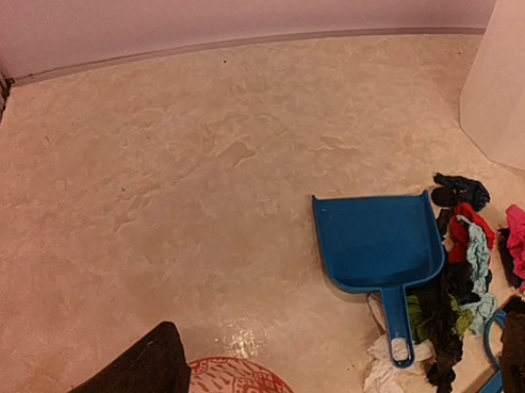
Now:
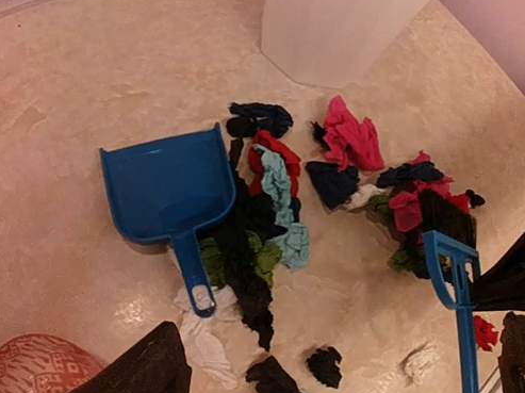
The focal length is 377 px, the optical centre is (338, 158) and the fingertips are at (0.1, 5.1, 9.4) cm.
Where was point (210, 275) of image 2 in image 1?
[411, 330]
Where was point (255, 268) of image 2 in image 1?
[452, 329]
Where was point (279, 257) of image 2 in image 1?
[471, 322]
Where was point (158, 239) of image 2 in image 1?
[367, 290]
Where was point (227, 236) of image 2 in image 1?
[430, 297]
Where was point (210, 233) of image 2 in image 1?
[413, 292]
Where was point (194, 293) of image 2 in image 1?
[393, 344]
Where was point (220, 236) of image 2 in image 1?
[423, 296]
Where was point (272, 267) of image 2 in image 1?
[464, 330]
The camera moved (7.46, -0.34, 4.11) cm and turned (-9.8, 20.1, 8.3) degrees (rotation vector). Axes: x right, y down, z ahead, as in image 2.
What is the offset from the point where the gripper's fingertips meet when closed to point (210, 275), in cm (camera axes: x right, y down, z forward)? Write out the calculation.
Same point in image 1: (411, 330)
Lens distortion: too large to triangulate
Estimated depth ≈ 29.6 cm
Right of the camera ≈ -10.9 cm
Down from the camera ≈ 9.9 cm
Offset = (right, down, depth) − fingertips = (-10.9, 9.9, 29.6) − (0.1, 5.1, 9.4) = (-11.0, 4.8, 20.2) cm
If I closed now, would that point be between the fingertips? no
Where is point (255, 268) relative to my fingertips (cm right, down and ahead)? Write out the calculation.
Same point in image 1: (452, 329)
Lens distortion: too large to triangulate
Estimated depth ≈ 30.2 cm
Right of the camera ≈ -7.0 cm
Down from the camera ≈ 9.3 cm
Offset = (right, down, depth) − fingertips = (-7.0, 9.3, 30.2) − (0.1, 5.1, 9.4) = (-7.1, 4.2, 20.8) cm
If I closed now, would that point be between the fingertips? no
